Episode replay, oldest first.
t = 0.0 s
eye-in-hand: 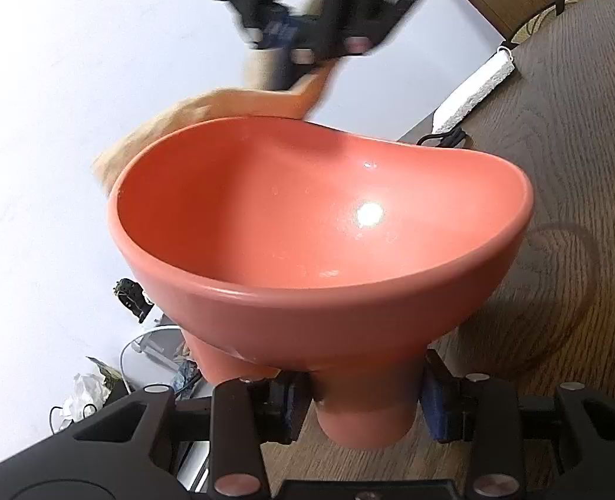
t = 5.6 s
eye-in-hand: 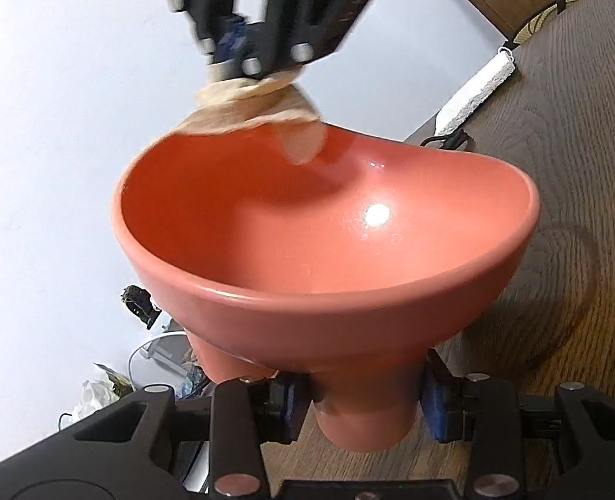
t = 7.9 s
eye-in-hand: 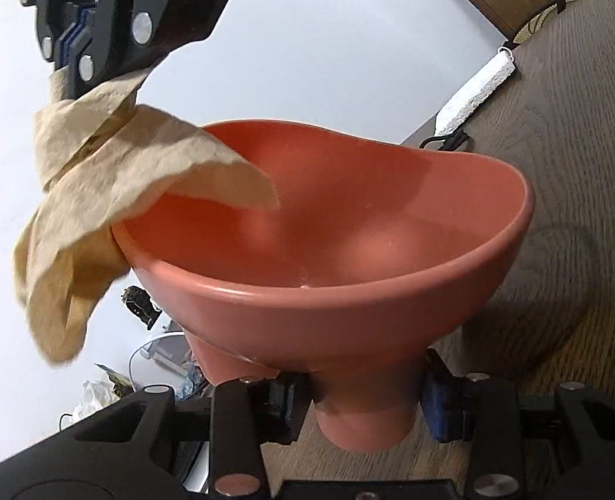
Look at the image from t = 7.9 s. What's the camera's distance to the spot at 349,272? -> about 18.8 cm
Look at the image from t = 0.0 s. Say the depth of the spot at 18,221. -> about 68.4 cm
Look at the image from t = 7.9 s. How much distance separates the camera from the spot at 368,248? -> about 18.8 cm
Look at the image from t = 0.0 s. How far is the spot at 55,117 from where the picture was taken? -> about 73.7 cm
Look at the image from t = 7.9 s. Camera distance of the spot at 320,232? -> about 19.4 cm
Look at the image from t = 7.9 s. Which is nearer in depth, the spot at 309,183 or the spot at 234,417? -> the spot at 234,417
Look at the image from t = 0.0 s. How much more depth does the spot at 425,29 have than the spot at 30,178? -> about 43.6 cm
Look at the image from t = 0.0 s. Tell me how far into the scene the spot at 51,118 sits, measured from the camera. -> about 73.3 cm
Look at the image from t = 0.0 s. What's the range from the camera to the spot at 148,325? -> about 63.9 cm
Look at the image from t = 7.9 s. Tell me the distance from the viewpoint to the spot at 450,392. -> about 10.1 cm
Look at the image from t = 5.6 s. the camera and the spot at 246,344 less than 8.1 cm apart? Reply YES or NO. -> NO
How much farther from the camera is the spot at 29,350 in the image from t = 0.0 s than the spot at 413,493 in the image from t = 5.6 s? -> 58.5 cm
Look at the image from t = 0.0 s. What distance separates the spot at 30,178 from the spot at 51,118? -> about 12.6 cm
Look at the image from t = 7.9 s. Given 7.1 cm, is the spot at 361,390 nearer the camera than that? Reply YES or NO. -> NO
